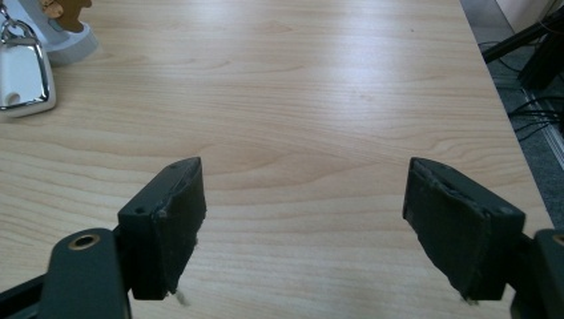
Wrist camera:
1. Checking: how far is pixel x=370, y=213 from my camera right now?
0.158 m
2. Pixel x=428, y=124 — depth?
0.197 m
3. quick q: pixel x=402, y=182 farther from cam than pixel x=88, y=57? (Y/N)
N
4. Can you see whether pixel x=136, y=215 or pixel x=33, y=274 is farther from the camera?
pixel x=33, y=274
